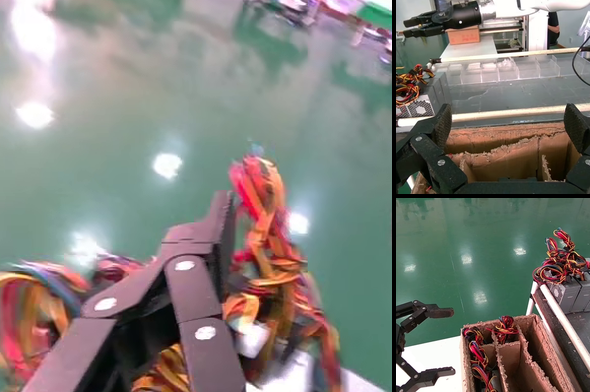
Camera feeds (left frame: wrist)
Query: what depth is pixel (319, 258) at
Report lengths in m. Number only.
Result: 1.946
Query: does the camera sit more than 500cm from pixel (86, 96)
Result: No.
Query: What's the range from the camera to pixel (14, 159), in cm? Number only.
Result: 202.7
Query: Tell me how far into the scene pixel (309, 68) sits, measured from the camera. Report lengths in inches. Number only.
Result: 156.8
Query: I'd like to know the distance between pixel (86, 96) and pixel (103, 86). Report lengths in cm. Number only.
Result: 19.0
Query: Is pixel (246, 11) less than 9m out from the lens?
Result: Yes.
